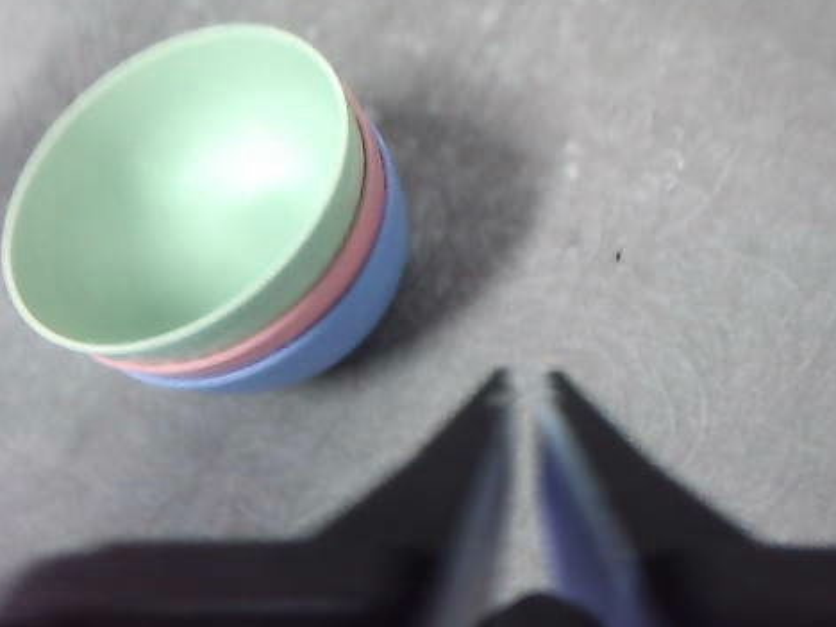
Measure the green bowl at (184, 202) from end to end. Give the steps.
Physical size ≈ 14.9 cm
Opposite edges: (8, 287), (353, 114)
Size in pixels = sqrt((353 - 8)^2 + (287 - 114)^2) = 386 px
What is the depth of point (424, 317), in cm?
38.6
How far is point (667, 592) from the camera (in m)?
0.061
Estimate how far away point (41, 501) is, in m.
0.389
